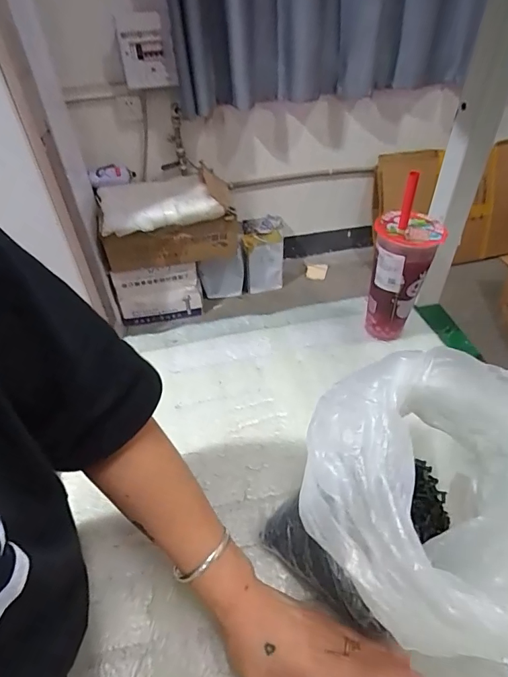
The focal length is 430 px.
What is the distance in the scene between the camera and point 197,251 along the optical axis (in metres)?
1.645

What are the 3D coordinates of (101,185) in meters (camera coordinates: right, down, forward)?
(-0.583, -0.586, 1.646)

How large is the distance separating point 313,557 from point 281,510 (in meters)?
0.062

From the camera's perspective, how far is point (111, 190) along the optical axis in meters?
1.655

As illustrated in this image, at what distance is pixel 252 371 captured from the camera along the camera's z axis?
0.624 m

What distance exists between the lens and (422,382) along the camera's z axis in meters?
0.320

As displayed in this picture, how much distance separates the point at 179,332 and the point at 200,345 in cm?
4.2

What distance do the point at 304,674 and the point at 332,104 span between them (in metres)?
1.704

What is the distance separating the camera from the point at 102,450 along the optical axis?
12.82 inches

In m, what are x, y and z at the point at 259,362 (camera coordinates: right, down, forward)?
(0.008, 0.035, 0.632)

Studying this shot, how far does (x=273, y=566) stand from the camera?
17.10 inches

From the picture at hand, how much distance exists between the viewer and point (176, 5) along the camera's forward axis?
1.222 metres

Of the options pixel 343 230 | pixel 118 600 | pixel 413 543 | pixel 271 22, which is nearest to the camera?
pixel 413 543

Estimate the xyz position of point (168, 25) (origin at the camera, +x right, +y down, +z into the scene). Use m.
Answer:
(-0.252, -0.922, 1.264)

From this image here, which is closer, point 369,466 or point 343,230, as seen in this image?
point 369,466

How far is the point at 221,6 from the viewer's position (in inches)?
49.48

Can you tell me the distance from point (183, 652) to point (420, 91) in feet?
6.716

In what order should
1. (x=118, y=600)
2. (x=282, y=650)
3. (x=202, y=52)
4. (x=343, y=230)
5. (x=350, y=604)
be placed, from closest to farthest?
(x=282, y=650), (x=350, y=604), (x=118, y=600), (x=202, y=52), (x=343, y=230)

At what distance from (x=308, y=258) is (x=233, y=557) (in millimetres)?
1896

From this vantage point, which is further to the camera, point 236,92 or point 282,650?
point 236,92

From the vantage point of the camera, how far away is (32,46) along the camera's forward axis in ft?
4.159

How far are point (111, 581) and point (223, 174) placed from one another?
1619mm

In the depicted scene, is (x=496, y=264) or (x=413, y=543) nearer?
(x=413, y=543)
